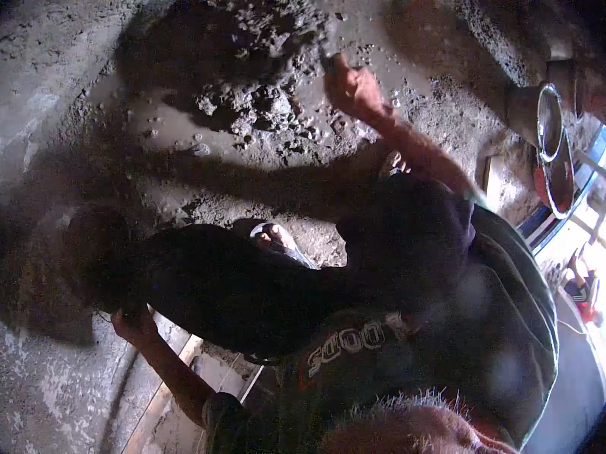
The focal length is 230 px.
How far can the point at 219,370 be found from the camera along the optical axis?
0.947 m

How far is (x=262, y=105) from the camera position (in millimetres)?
444

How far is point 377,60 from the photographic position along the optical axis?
1.347ft

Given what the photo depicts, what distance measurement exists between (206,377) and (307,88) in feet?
3.833

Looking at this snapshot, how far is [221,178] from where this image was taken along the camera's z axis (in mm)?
558

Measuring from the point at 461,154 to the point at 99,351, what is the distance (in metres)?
1.218

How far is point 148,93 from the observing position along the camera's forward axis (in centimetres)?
40.5

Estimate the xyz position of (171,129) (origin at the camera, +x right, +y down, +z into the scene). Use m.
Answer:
(-0.314, -0.243, 0.468)

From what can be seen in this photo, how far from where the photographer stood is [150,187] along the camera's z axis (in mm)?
547

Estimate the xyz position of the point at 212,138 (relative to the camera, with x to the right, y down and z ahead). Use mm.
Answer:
(-210, -214, 498)

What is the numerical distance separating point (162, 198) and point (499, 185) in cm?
111.9

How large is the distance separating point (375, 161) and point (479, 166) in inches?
15.63

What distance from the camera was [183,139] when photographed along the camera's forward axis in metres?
0.486

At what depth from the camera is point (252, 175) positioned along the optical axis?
0.562 m

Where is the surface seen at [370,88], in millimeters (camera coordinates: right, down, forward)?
(108, -218, 309)

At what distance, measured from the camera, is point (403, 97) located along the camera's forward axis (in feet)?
1.512

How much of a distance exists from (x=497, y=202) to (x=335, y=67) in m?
0.805

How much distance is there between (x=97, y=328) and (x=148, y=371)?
244mm
